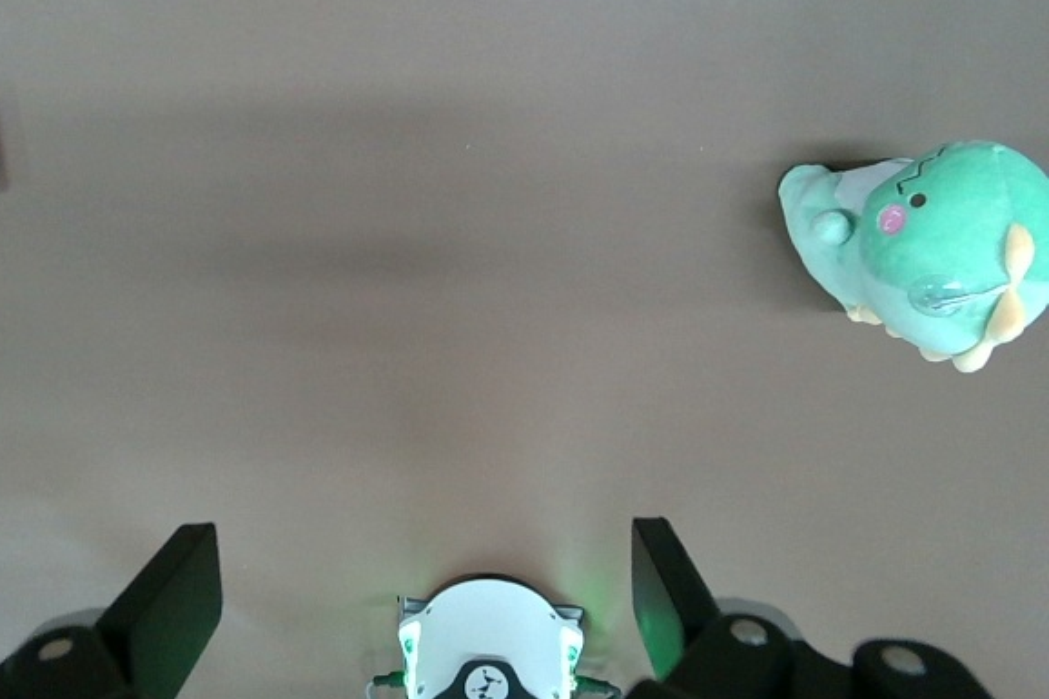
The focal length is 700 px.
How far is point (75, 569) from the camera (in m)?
0.724
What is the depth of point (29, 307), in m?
0.614
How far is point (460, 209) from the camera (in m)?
0.561
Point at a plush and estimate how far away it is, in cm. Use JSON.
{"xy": [926, 242], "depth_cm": 38.7}
